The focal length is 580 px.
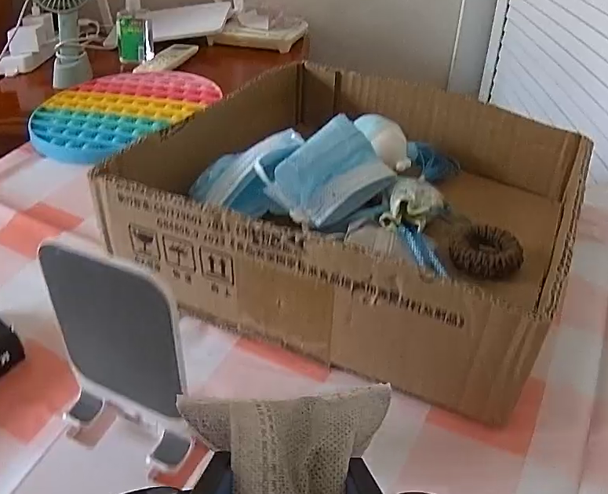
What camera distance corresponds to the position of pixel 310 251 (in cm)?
26.6

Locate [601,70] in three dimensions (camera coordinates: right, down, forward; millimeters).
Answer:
(334, -211, 584)

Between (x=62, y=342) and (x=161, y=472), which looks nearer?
(x=161, y=472)

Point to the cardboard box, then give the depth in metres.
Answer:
[350, 306], 0.273 metres

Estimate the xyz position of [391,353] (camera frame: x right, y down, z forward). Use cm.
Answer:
(4.2, 5.1, 27.7)

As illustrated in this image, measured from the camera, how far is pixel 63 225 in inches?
16.10

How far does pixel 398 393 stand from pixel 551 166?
0.819ft

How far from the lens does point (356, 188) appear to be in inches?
14.22

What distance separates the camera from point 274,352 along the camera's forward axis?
314mm

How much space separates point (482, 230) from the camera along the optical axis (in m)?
0.360

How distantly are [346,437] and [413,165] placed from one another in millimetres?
325

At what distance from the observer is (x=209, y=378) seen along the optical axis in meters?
0.299

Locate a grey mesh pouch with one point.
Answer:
(291, 487)

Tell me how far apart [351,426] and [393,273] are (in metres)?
0.121

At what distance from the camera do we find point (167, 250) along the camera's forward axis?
1.022 ft

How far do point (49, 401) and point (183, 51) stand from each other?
677 millimetres

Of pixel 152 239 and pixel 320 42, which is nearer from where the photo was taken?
pixel 152 239

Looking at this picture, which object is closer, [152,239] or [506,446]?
[506,446]

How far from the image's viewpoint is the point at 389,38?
3.420ft
